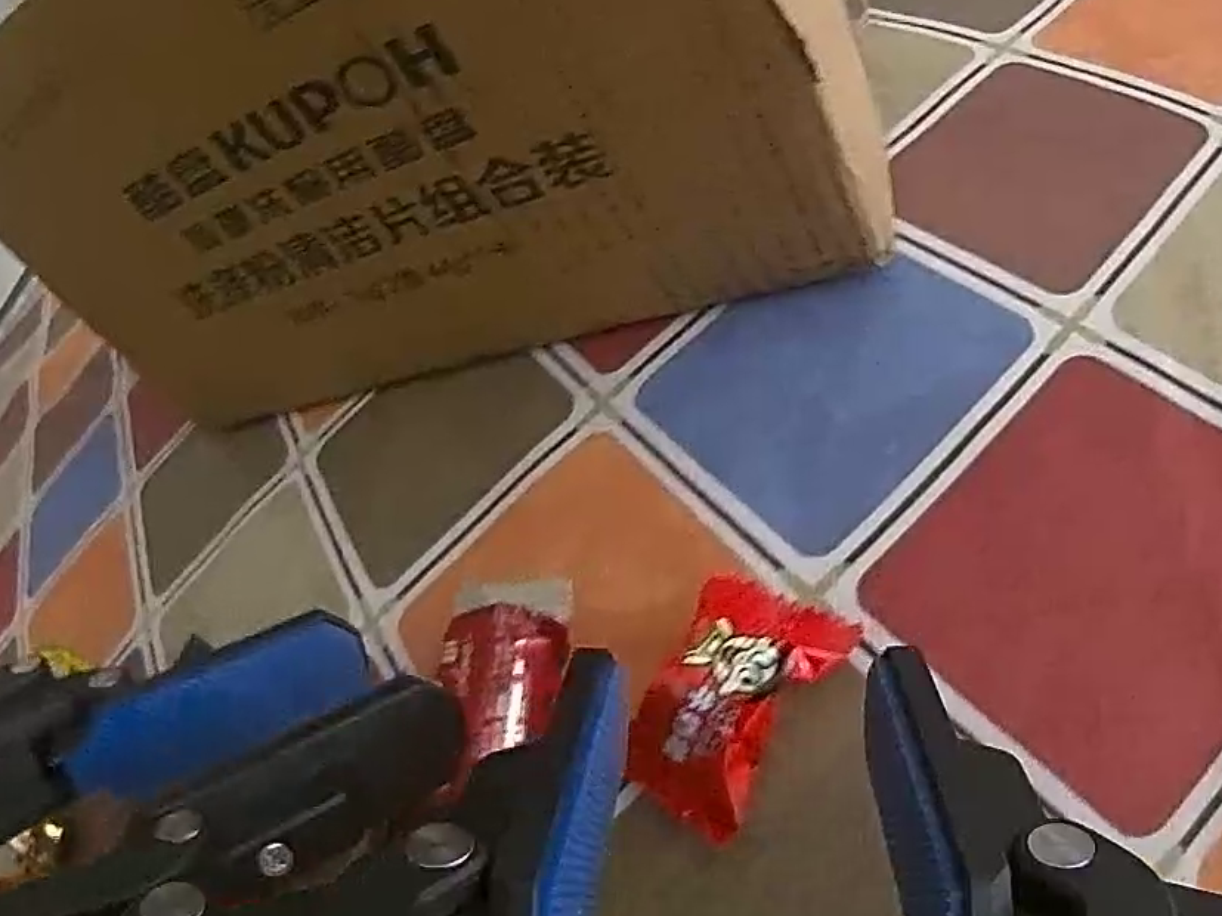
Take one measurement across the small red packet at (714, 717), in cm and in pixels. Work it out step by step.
True span ≈ 4.0 cm
Edge pixels: (660, 803), (788, 601)
Span in pixels = √((788 - 660)² + (803 - 601)²) = 239 px
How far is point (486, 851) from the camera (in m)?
0.078
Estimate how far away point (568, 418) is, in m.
0.212
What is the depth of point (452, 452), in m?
0.221
